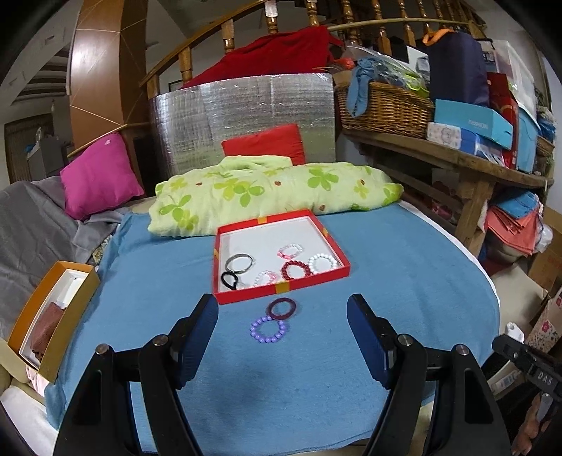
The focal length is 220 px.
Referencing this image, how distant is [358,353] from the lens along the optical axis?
11.03 inches

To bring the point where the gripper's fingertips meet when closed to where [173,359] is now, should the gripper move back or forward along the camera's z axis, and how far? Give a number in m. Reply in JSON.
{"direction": "back", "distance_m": 0.065}

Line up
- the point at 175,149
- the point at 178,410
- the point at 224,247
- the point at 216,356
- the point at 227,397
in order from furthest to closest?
the point at 175,149, the point at 224,247, the point at 216,356, the point at 227,397, the point at 178,410

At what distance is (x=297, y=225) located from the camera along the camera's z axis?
59.8cm

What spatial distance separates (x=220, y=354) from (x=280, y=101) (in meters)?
1.153

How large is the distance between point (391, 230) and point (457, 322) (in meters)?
0.325

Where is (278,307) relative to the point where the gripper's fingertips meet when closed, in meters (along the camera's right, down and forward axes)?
(-0.004, 0.083, 0.241)

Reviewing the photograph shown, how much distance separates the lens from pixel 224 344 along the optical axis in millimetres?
314

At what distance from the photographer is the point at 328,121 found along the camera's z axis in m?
1.040

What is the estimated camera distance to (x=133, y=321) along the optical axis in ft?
1.148

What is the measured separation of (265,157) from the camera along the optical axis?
3.043ft

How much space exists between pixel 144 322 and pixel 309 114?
3.853 ft

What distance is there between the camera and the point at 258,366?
28.1 centimetres

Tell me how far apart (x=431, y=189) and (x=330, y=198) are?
1.831ft

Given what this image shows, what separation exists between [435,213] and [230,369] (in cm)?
101.0

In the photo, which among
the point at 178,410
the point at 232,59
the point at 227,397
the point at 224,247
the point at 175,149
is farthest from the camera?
the point at 175,149

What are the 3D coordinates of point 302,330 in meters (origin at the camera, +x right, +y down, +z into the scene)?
(0.036, 0.145, 0.326)

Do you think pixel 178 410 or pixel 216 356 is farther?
pixel 216 356

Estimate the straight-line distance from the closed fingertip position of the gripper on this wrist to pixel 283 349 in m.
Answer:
0.216

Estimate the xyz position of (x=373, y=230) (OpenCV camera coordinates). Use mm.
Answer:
(257, -29, 560)

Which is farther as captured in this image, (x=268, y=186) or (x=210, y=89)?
(x=210, y=89)

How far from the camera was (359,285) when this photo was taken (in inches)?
15.55

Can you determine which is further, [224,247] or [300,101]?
[300,101]

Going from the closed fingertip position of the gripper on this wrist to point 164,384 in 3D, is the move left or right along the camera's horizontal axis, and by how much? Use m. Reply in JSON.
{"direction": "left", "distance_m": 0.037}

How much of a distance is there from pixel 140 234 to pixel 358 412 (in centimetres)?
75.8

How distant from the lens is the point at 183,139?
101.1 cm

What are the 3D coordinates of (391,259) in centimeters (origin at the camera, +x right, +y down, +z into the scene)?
(25.3, 4.2, 44.9)
